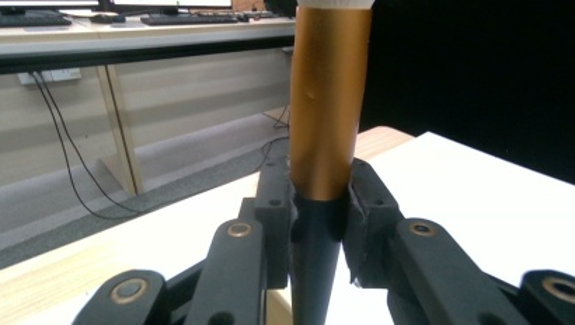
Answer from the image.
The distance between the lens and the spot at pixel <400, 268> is 0.066 m.
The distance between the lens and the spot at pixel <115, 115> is 1.202 m.
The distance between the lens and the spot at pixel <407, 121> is 1.183 m.
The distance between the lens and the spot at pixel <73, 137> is 1.127 m.
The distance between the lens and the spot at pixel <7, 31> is 0.922 m.
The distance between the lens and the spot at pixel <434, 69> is 1.033 m.
